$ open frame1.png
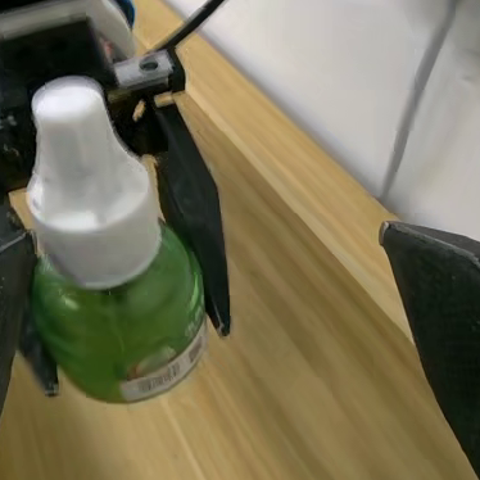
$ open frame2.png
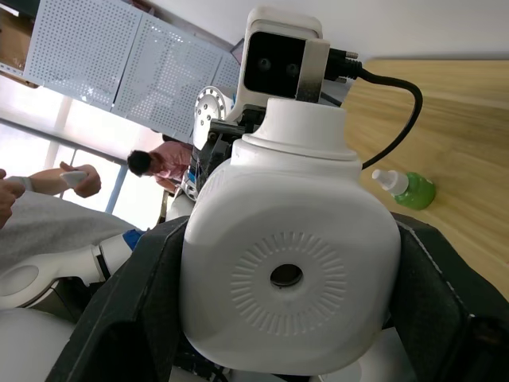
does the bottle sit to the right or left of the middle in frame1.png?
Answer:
Left.
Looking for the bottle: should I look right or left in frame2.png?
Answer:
Right.
